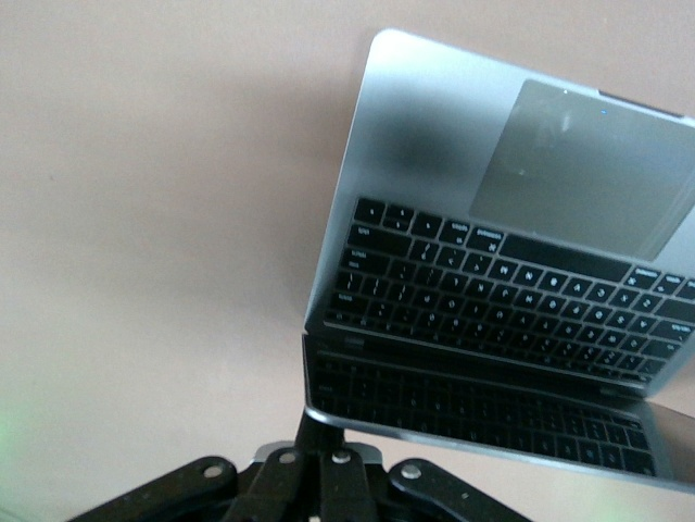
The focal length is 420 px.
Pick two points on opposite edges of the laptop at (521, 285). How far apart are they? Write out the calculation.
Physical size ≈ 21.0 cm
Edge pixels: (491, 454), (559, 79)
Size in pixels = √((559 - 491)² + (454 - 79)²) = 381 px
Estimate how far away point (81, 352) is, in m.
0.34
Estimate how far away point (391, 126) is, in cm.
24.1
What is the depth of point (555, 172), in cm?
25.3
